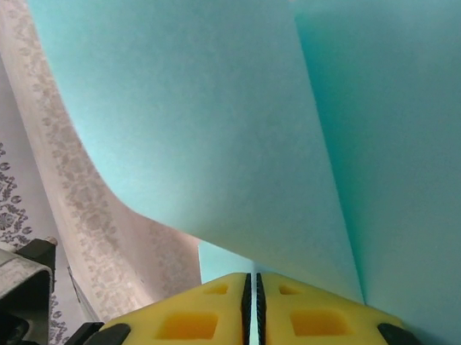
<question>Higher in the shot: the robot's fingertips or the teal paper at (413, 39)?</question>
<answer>the teal paper at (413, 39)</answer>
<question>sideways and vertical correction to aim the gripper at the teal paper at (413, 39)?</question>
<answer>right 2 cm / up 7 cm</answer>
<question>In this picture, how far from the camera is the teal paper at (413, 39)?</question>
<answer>5 cm</answer>
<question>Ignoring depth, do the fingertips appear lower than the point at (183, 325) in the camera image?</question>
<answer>no</answer>
